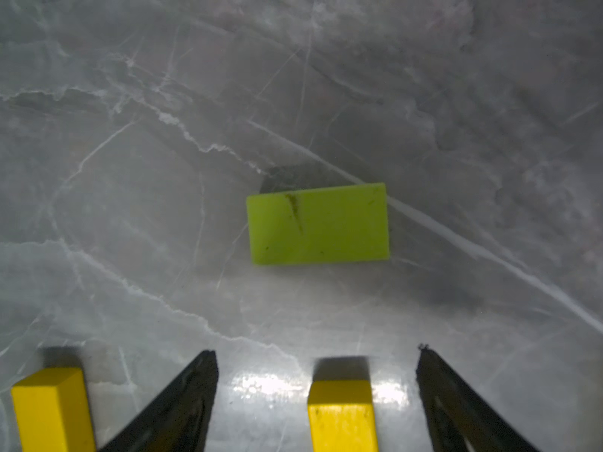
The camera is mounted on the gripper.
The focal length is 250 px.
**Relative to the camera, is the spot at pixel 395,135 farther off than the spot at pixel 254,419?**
no

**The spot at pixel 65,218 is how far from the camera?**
145 millimeters

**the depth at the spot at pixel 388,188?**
117 millimeters

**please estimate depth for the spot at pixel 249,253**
130 millimeters

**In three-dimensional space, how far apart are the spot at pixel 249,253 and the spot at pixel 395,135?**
88 millimeters

